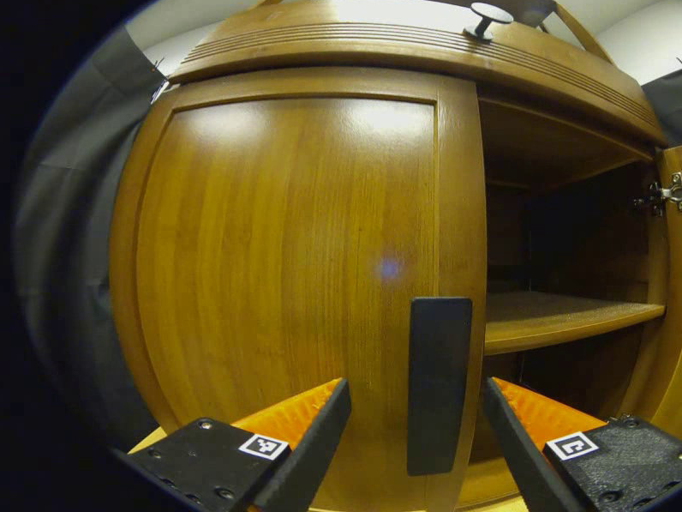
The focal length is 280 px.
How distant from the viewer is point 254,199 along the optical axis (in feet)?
0.530

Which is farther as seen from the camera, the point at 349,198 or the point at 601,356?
the point at 601,356

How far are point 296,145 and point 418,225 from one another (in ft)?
0.315

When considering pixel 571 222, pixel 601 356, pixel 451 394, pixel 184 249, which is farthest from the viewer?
pixel 571 222

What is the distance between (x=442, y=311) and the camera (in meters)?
0.119

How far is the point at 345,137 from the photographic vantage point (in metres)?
0.159

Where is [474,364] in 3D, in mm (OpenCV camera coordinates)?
(79, 81, 146)

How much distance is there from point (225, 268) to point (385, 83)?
173mm

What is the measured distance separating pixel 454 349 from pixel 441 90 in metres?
0.192

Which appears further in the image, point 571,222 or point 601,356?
point 571,222

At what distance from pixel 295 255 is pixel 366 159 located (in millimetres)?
77

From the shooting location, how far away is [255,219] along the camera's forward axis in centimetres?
16.1

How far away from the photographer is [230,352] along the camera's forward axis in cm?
15.9

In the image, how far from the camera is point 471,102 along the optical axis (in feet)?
0.499

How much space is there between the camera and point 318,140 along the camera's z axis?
160mm

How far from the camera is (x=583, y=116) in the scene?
0.146 meters

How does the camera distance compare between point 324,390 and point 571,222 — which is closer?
point 324,390

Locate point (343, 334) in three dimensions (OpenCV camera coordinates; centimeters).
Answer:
(-0.1, 5.2, 15.7)

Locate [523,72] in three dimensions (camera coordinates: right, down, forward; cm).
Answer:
(13.4, -17.5, 13.9)

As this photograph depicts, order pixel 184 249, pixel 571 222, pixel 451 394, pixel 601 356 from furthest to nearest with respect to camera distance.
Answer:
pixel 571 222 > pixel 601 356 > pixel 184 249 > pixel 451 394

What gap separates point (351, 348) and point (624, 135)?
1.135 feet

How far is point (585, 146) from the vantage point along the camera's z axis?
0.178 meters

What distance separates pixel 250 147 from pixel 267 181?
0.032 metres
